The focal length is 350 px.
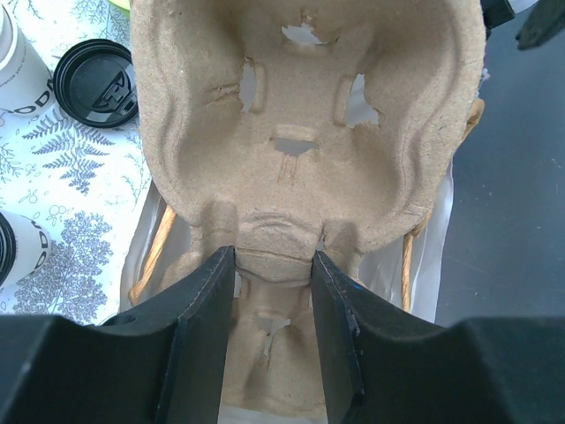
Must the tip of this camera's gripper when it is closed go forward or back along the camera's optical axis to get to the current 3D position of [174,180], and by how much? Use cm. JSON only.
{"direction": "back", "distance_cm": 2.1}

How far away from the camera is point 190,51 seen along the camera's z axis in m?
0.113

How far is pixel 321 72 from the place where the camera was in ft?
0.456

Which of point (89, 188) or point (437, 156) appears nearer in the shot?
point (437, 156)

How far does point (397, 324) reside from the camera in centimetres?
7.0

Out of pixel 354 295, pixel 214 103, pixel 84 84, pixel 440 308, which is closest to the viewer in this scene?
pixel 354 295

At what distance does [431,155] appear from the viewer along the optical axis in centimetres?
11.0

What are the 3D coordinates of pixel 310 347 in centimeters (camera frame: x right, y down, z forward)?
(1.8, 6.9, 18.1)

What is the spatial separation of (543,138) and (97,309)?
25.05 inches

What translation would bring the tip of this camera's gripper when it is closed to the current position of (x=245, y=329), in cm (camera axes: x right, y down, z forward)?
(-1.4, 4.1, 2.9)

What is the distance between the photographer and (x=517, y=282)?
477 millimetres

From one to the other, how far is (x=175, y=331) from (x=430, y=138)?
0.092 meters

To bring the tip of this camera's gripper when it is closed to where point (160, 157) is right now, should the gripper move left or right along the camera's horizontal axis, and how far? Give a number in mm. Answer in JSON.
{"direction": "left", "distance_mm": 40}

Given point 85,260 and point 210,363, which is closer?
point 210,363

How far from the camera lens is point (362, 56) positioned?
131 mm

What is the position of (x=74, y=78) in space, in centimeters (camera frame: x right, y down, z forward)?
(-21.5, -14.7, 36.7)

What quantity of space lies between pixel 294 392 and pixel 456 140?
0.146 metres

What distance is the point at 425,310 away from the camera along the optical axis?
445mm

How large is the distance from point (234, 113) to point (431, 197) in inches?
3.32

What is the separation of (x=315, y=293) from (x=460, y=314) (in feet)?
1.361

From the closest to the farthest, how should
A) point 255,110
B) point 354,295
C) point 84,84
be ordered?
point 354,295
point 255,110
point 84,84

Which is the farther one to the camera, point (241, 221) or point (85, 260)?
point (85, 260)

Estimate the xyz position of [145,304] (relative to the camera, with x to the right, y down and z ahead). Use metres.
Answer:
(-0.033, 0.022, 0.086)

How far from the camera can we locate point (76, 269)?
1.209 ft

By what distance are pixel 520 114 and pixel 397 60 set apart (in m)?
0.500

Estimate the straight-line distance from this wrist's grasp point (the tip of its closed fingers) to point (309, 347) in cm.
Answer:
6.4

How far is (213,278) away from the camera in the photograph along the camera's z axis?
107 millimetres
